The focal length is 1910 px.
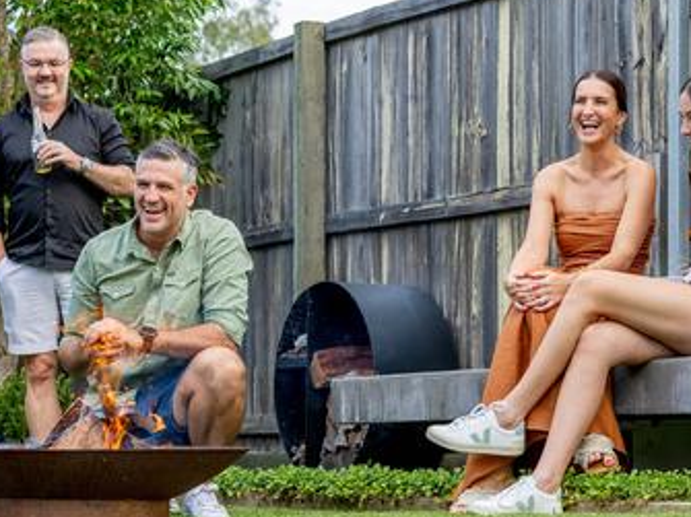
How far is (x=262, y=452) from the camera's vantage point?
9142mm

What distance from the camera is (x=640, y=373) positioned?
220 inches

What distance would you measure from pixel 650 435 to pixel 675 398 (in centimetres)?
91

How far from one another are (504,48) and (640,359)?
99.4 inches

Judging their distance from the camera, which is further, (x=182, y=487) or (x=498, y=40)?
(x=498, y=40)

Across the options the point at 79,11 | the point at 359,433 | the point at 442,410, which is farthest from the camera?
the point at 79,11

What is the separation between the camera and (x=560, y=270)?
19.7 feet

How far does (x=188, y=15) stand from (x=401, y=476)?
3937mm

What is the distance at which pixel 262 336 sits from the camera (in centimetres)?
926

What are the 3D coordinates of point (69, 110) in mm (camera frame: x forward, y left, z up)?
(6836, 995, 535)

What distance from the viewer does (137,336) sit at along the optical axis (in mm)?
4989

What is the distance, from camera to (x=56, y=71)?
6708 millimetres

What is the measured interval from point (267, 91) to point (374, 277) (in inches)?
50.4

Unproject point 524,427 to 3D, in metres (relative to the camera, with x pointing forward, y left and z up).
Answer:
(5.52, -0.52, -0.49)

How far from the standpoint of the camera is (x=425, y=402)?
20.9 feet

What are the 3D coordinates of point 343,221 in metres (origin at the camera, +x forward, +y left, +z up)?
(8.63, 0.01, 0.17)

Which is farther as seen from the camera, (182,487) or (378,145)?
(378,145)

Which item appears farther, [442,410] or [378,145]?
[378,145]

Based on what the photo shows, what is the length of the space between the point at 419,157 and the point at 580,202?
2.14m

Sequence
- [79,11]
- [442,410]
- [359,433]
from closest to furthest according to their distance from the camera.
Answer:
[442,410] < [359,433] < [79,11]

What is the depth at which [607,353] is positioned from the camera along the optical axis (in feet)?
17.6

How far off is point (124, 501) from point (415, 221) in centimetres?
374

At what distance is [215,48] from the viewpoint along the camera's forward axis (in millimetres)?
34263
